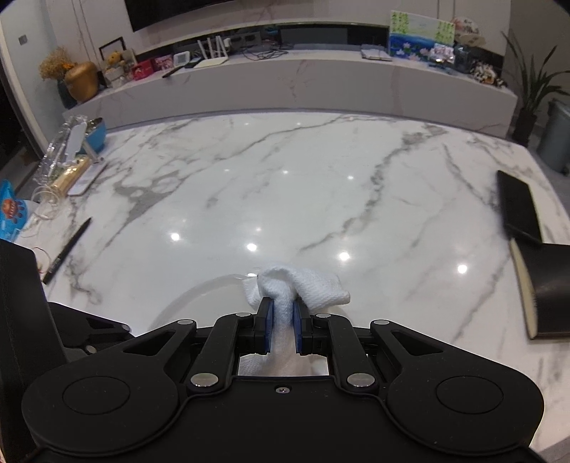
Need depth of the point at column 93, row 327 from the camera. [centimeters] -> Approximately 14.6 cm
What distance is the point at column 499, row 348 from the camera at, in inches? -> Approximately 7.2 in
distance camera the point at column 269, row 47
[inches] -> Approximately 50.0 in
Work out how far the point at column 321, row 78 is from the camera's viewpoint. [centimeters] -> Approximately 115.0 cm
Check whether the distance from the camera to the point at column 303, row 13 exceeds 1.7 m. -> Nope
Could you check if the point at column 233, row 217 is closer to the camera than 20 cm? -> Nope
